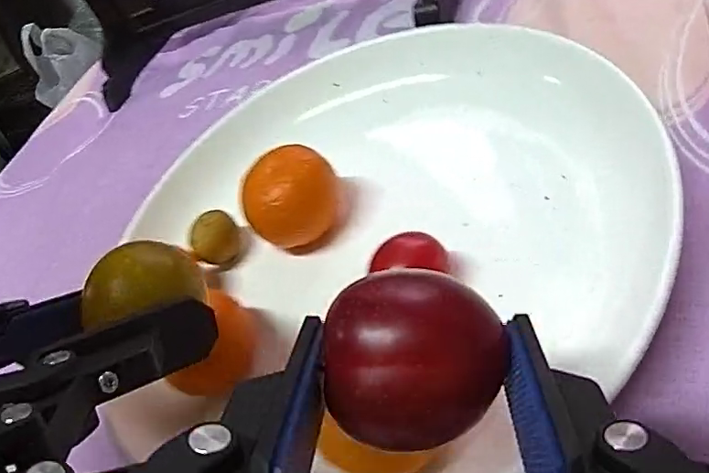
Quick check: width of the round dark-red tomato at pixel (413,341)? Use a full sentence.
The width of the round dark-red tomato at pixel (413,341) is 3.6 cm.
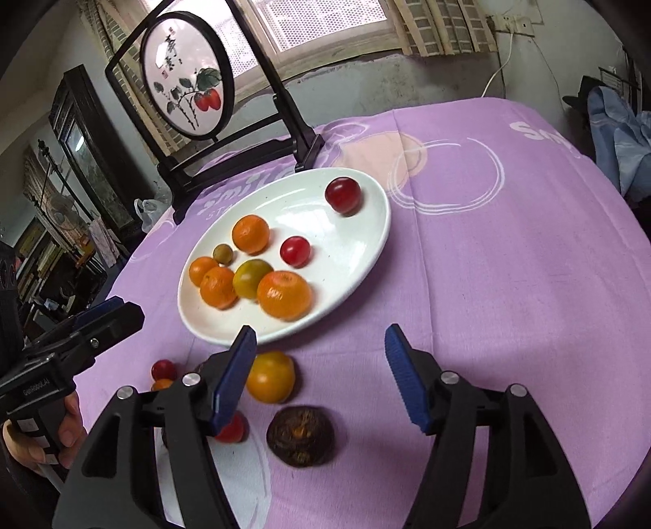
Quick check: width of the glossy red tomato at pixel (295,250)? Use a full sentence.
The width of the glossy red tomato at pixel (295,250) is 2.9 cm.
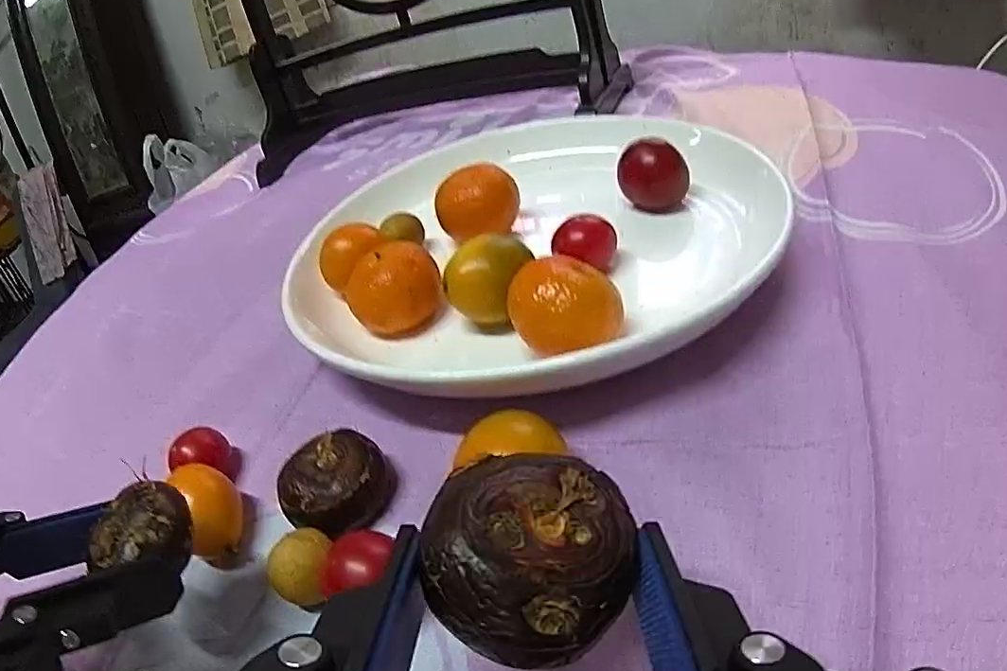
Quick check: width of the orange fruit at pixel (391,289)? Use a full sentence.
The width of the orange fruit at pixel (391,289) is 4.3 cm.
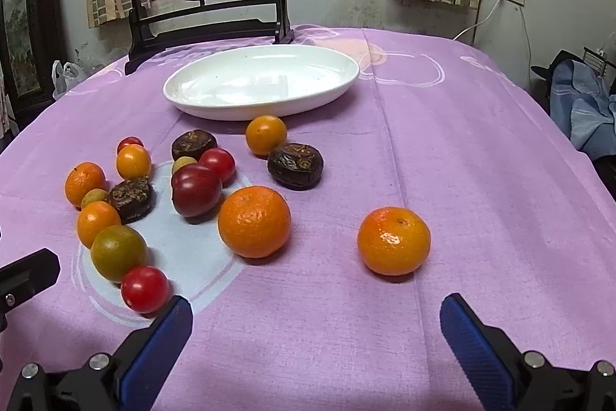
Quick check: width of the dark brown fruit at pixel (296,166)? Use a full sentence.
The width of the dark brown fruit at pixel (296,166) is 4.2 cm.
